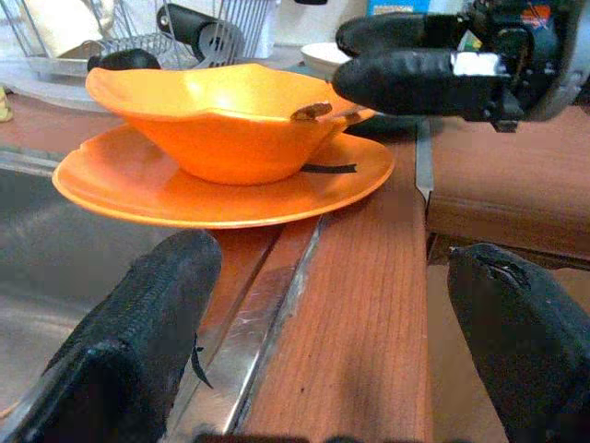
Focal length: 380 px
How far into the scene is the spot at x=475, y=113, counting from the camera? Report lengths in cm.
Depth: 16.8 cm.
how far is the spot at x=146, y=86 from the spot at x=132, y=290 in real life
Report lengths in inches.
10.0 in or so.
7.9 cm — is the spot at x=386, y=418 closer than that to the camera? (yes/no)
no
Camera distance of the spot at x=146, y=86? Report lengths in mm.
Around 276 mm.
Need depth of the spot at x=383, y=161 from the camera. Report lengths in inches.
Its depth is about 10.6 in.
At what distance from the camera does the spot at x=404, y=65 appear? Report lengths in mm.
About 154 mm.
